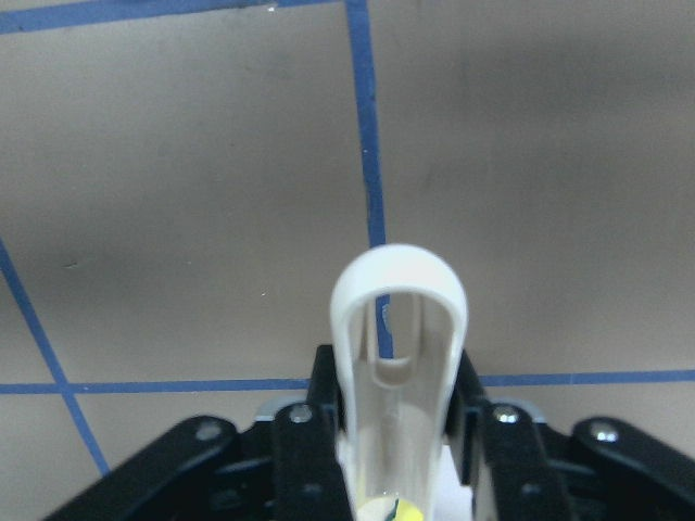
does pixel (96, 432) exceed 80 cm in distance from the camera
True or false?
false
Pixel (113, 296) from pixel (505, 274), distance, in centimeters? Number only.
24.7
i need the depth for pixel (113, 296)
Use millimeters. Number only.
325
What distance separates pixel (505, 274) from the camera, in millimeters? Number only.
295
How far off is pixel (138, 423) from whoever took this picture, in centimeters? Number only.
38.3
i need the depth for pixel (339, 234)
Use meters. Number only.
0.293
